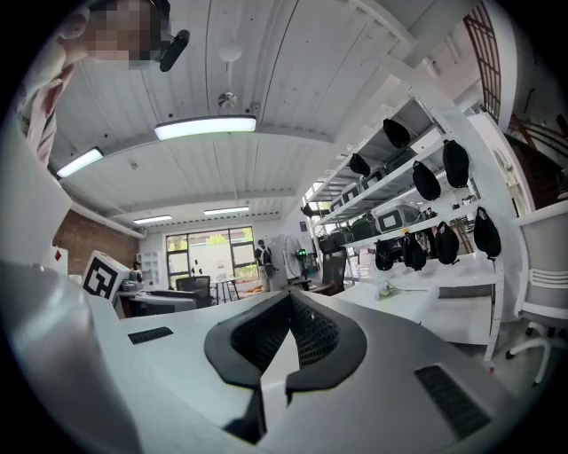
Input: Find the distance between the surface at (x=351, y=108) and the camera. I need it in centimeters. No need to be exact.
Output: About 152 cm from the camera.
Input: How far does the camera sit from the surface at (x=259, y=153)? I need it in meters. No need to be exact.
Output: Around 2.29 m.
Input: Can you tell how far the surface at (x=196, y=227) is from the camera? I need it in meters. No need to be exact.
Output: Its depth is about 4.54 m.
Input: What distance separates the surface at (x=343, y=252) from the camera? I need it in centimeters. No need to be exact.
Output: 132 cm.
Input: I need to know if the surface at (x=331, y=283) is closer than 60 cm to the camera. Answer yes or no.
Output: no
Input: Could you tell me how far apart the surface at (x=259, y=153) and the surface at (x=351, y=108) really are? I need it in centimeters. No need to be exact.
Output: Estimated: 172 cm.
